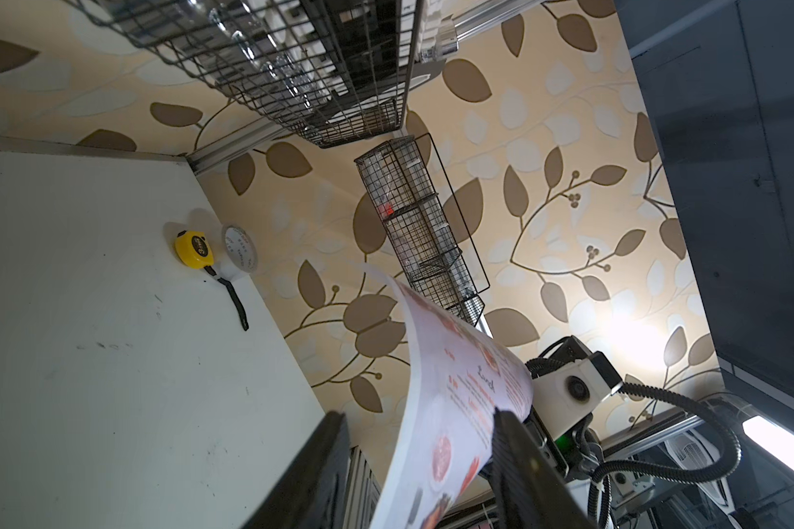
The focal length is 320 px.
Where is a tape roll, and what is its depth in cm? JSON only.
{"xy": [238, 248], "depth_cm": 60.1}
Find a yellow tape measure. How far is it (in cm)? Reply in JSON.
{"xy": [193, 248], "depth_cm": 51.5}
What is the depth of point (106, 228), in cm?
41.9
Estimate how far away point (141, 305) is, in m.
0.422
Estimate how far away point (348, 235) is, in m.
0.749
